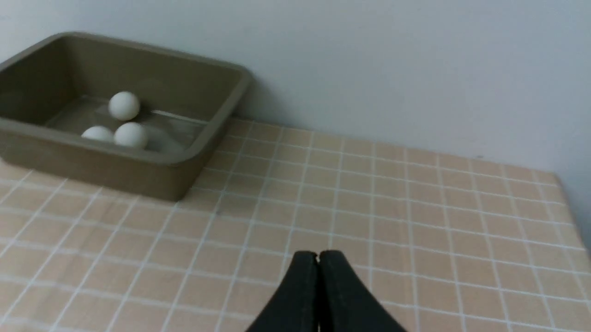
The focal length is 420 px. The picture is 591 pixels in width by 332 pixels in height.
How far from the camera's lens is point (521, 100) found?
22.42 inches

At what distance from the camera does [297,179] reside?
0.562 m

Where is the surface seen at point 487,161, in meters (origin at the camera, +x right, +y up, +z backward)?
(0.277, 0.019, -0.634)

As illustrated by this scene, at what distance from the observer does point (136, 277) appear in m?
0.427

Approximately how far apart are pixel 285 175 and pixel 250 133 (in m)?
0.107

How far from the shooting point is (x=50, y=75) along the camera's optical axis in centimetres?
59.7

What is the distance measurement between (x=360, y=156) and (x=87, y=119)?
1.321 ft

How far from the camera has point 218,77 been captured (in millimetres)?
597

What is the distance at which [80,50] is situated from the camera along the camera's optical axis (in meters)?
0.619

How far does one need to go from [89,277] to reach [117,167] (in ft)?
0.397

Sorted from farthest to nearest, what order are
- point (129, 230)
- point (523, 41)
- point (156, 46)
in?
point (156, 46) → point (523, 41) → point (129, 230)

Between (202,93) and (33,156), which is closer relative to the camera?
(33,156)

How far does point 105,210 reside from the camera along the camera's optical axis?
490 millimetres

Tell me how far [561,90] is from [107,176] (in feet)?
1.903

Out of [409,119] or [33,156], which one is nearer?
[33,156]

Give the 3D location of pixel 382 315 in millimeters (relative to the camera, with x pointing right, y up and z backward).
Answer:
(15, -28, -82)

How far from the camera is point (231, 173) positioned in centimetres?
55.7

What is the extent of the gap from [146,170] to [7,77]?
24.8cm

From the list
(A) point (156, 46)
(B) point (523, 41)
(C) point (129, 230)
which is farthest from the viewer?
(A) point (156, 46)

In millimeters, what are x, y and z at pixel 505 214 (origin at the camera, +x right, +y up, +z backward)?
(262, -54, -549)

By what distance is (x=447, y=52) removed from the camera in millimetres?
546

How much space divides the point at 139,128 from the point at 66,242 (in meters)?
0.172

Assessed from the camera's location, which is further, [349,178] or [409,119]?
[409,119]
